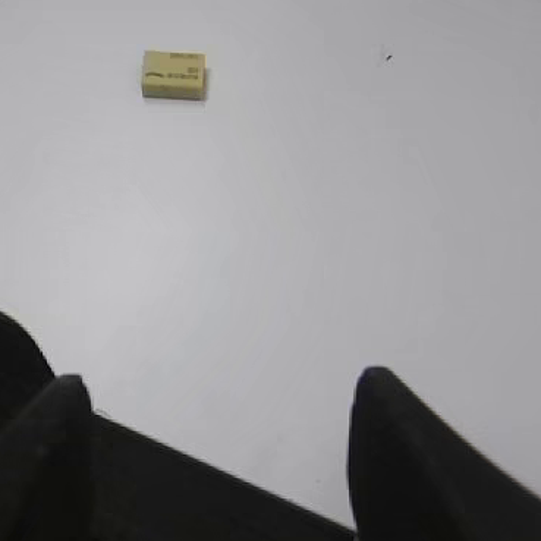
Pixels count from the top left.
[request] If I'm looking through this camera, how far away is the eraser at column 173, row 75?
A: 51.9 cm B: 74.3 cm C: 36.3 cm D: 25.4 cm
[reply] C
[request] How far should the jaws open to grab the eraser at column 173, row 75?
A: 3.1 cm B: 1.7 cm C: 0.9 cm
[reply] A
